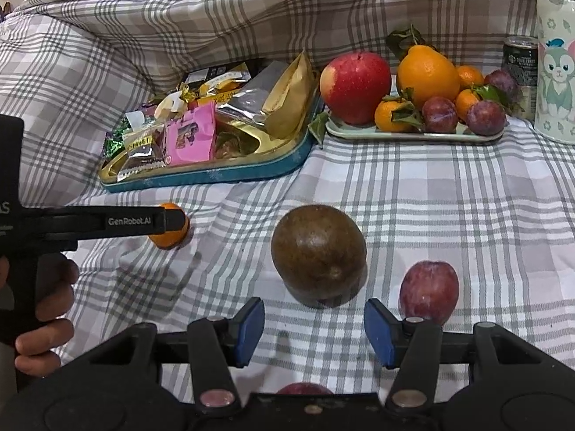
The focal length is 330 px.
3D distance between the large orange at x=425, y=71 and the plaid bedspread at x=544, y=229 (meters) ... 0.191
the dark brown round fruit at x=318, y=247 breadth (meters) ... 0.058
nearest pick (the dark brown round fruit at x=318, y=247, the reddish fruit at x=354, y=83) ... dark brown round fruit
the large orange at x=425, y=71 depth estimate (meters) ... 0.292
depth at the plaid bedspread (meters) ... 0.212
